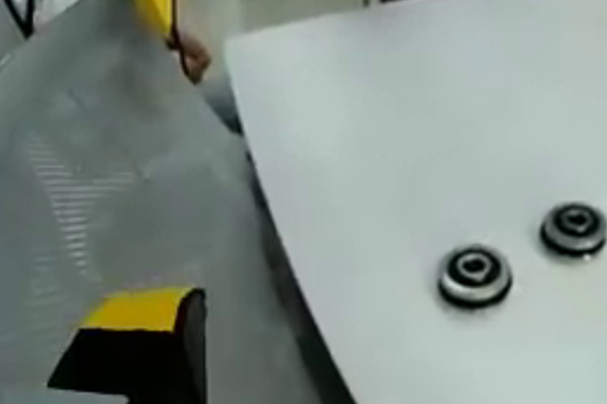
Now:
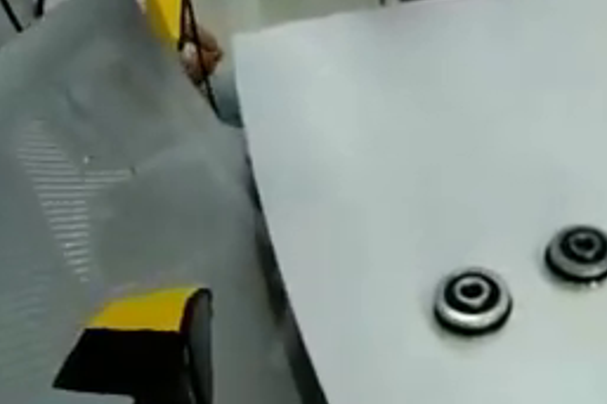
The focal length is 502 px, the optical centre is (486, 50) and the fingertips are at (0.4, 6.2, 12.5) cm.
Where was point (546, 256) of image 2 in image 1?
[541, 231]
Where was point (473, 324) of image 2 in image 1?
[476, 297]
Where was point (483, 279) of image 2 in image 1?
[484, 255]
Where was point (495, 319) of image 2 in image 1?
[496, 292]
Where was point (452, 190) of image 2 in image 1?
[447, 175]
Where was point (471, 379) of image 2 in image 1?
[474, 353]
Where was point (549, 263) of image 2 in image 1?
[544, 238]
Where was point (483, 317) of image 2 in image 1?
[484, 290]
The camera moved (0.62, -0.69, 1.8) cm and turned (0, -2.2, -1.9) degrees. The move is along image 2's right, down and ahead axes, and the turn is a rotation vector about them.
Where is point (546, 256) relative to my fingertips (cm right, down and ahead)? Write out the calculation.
Match in image 1: (541, 231)
Lens distortion: too large to triangulate
Depth ≈ 28.7 cm
Right of the camera ≈ 3.7 cm
Down from the camera ≈ 12.5 cm
From the fingertips = (right, down, depth) - fingertips = (3.7, 12.5, 28.7) - (0.4, 6.2, 12.5) = (3.3, 6.3, 16.2) cm
Is that point where the fingertips would close? no
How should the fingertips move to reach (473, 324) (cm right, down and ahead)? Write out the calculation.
Match in image 1: (476, 297)
Lens distortion: too large to triangulate
Depth ≈ 23.4 cm
Right of the camera ≈ -0.7 cm
Down from the camera ≈ 14.3 cm
From the fingertips = (right, down, depth) - fingertips = (-0.7, 14.3, 23.4) - (0.4, 6.2, 12.5) = (-1.1, 8.1, 10.9) cm
Is that point where the fingertips would close? no
